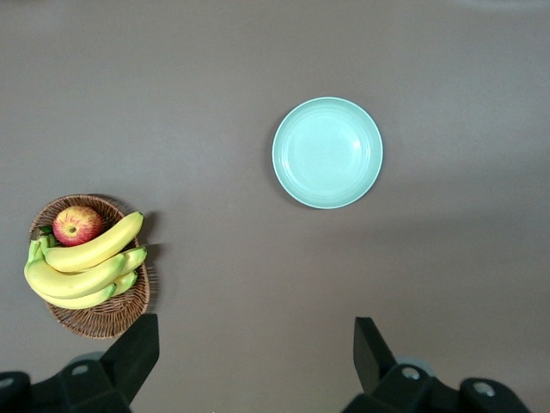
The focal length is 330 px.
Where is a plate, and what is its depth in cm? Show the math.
Pixel: (328, 152)
Opposite edges: (271, 153), (382, 153)
Apparent size = 382 - 271 = 111 px
Real size ≈ 20.1 cm
Distance from the camera = focal length * real size / apparent size = 330 * 20.1 / 111 = 59.8 cm
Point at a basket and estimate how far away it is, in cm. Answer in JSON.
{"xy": [104, 318], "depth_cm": 65.0}
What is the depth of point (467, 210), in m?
0.636
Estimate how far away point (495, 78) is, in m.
0.607
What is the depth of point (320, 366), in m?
0.675
